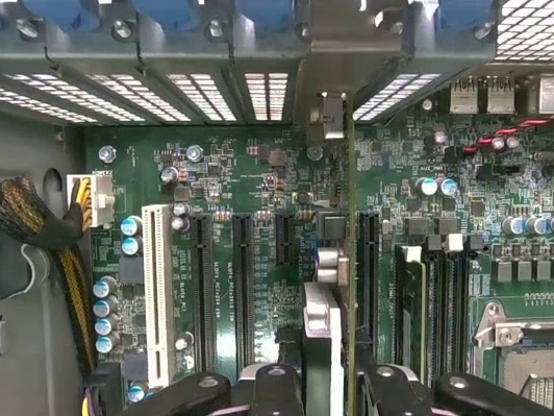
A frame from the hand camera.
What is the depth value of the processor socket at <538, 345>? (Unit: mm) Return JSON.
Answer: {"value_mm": 204}
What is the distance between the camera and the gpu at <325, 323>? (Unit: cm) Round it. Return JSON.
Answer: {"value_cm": 12}
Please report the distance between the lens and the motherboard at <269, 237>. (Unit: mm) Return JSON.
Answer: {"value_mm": 203}
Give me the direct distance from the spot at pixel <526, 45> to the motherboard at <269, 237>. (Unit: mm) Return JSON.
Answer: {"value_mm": 134}
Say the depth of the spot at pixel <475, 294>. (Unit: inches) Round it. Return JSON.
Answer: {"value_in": 8}
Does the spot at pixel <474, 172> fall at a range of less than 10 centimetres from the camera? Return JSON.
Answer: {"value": false}
